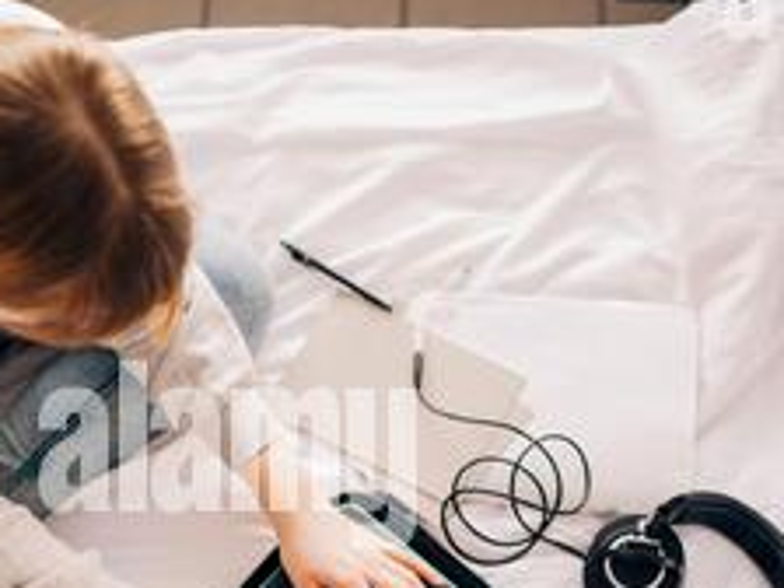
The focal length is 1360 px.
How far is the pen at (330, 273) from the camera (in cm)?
112.7
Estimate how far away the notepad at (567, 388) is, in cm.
108.2
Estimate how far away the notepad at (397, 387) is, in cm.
109.0
